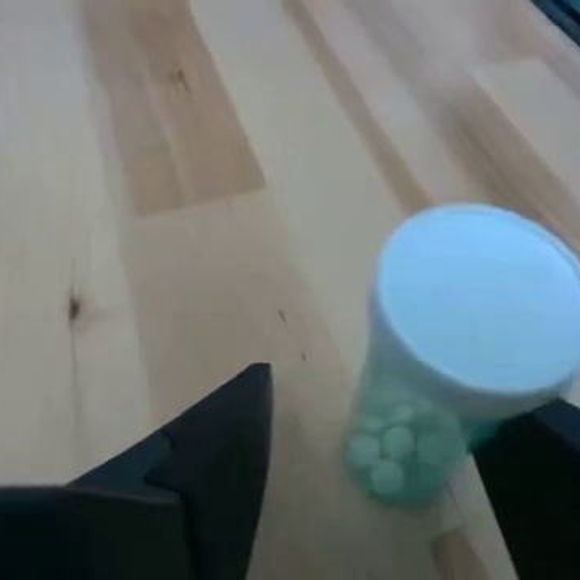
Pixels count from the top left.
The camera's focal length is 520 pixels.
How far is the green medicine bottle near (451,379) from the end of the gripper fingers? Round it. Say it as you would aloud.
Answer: six centimetres
